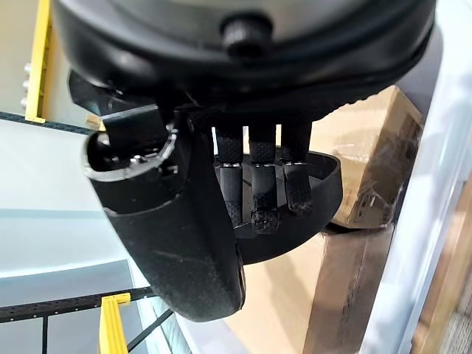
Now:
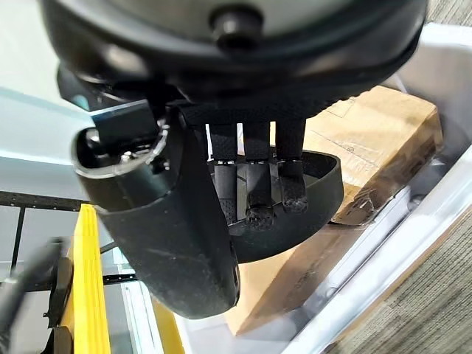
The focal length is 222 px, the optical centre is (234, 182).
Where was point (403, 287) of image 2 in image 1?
[470, 293]
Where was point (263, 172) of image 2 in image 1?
moved
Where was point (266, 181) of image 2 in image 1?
moved
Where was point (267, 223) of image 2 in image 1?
moved
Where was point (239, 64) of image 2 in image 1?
on the gripper
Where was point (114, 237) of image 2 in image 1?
on the gripper
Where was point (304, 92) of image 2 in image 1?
on the gripper
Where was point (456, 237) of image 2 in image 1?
out of view
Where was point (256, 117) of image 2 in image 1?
on the gripper
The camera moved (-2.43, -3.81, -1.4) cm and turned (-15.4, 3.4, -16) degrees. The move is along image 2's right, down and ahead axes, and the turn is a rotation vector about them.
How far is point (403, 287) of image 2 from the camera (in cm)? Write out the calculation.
Same point in image 1: (470, 293)
Lens distortion: too large to triangulate
Depth by eye ~ 54.8 cm
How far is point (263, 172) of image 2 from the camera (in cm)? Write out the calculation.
Same point in image 1: it moved, so can't triangulate
Depth by eye ~ 12.8 cm
